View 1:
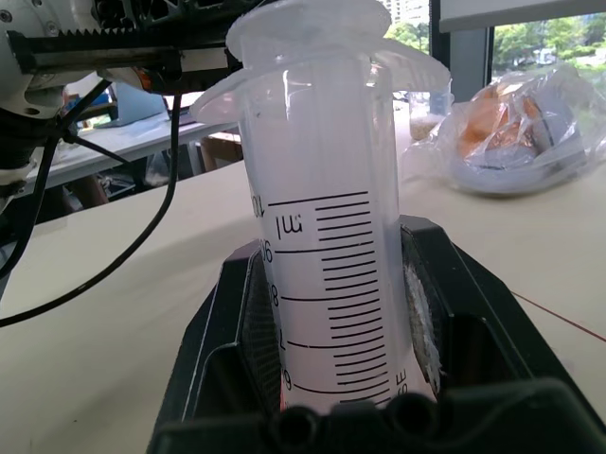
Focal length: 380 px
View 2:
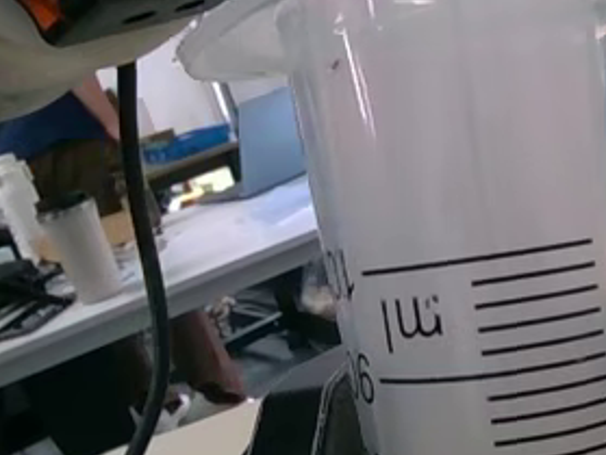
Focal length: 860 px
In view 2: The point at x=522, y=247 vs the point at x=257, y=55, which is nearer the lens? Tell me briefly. The point at x=522, y=247 is closer.
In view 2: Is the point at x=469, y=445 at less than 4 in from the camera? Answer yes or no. Yes.
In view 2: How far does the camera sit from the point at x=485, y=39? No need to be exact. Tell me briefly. Roughly 3 in from the viewpoint.
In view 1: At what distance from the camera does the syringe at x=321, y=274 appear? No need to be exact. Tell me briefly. Estimated at 3 in.
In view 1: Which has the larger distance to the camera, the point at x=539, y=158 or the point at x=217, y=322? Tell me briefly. That would be the point at x=539, y=158.
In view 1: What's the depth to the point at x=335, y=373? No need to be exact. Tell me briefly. Looks like 3 in.
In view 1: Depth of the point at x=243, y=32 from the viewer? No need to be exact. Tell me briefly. Maybe 3 in.
